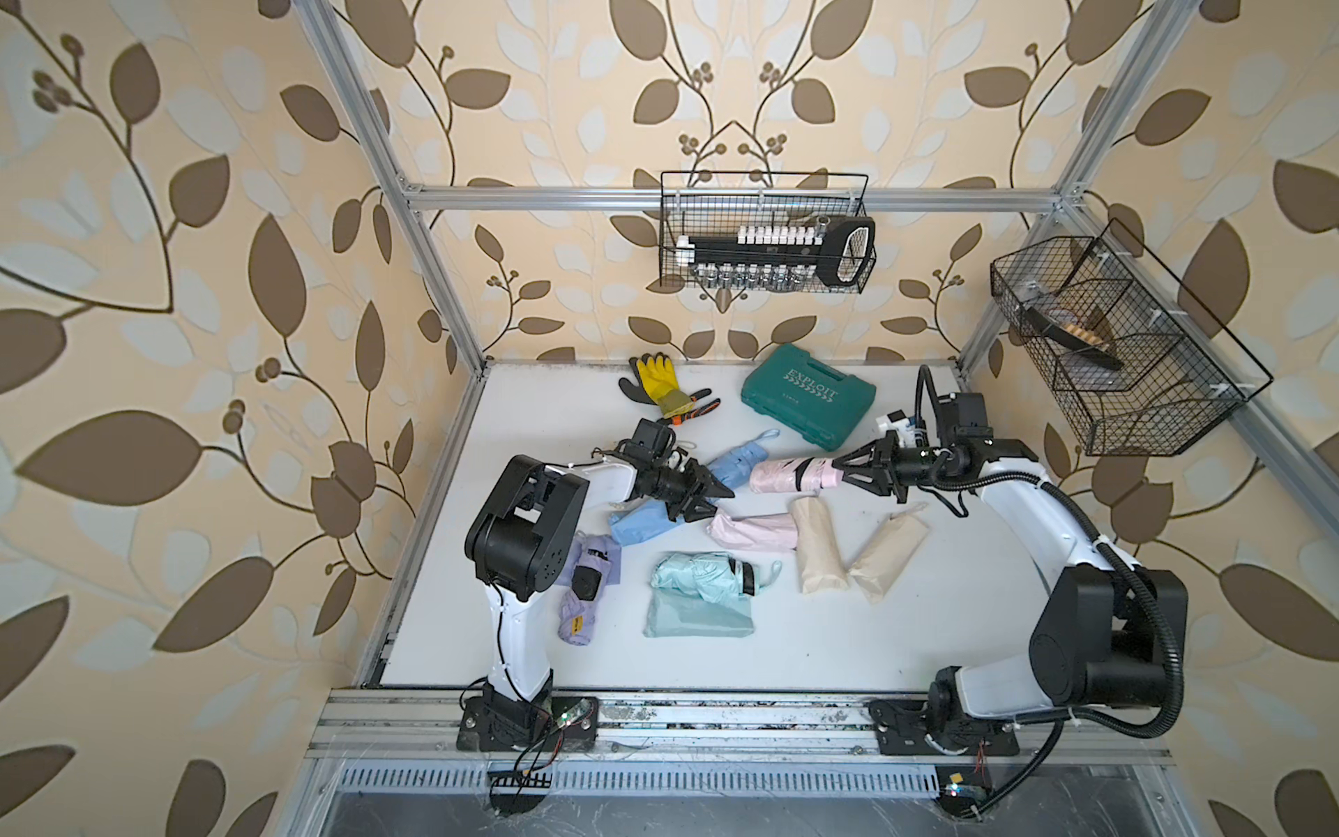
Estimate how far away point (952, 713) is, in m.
0.664
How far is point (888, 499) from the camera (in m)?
0.779
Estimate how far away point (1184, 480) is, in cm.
72.4
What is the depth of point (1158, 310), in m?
0.717
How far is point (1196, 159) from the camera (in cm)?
67.5
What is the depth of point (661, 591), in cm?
86.4
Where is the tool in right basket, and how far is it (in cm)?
(1071, 337), 75.5 cm
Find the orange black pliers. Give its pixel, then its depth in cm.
(695, 397), 114.7 cm
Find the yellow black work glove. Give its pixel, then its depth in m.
(654, 381), 1.159 m
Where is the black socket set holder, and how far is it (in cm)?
(836, 250), 85.3 cm
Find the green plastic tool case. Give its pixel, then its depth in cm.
(786, 386), 112.5 cm
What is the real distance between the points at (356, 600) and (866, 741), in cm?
82.4
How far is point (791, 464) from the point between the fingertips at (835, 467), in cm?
7.3
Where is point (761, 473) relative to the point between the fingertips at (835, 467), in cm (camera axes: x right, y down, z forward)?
-11.2, 1.6, 5.4
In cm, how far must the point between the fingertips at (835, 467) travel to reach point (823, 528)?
15.1
